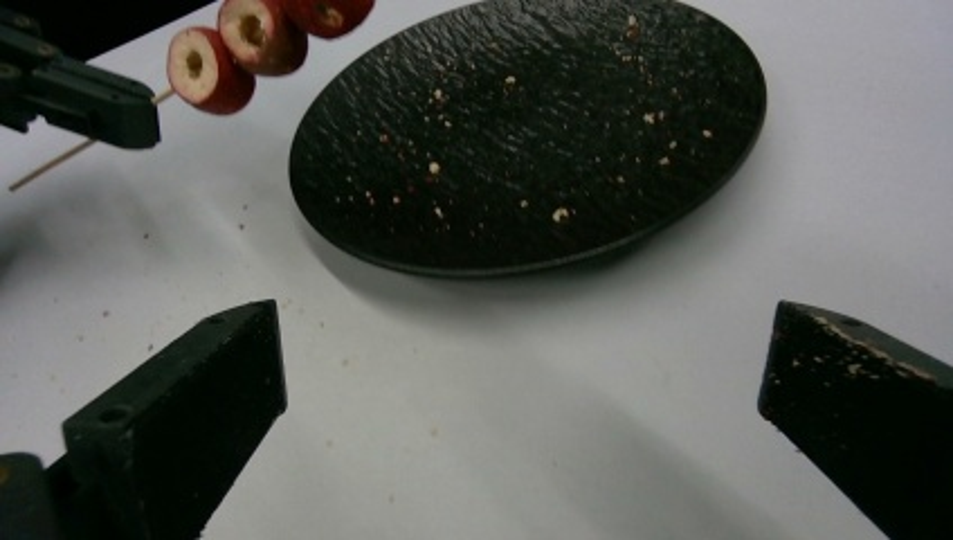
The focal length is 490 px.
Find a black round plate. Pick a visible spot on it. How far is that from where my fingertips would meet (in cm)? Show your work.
Where the fingertips would meet: at (514, 298), depth: about 11.2 cm
Black round plate: at (540, 145), depth: about 21.1 cm
Forward = object depth - fingertip depth = 21.1 - 11.2 = 9.9 cm
Right of the fingertips: about 1.9 cm
Down from the fingertips: about -6.0 cm
Straight-line distance = sqrt(forward^2 + right^2 + down^2) = sqrt(9.9^2 + 1.9^2 + (-6.0)^2) = 11.7 cm
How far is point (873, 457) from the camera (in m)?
0.07
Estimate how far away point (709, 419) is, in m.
0.14
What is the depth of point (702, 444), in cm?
13.4
